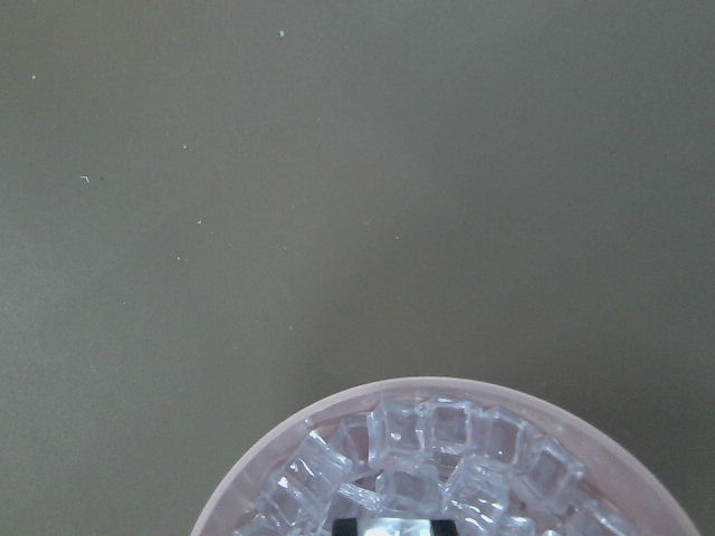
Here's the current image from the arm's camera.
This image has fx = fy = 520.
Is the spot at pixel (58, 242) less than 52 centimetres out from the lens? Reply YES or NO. YES
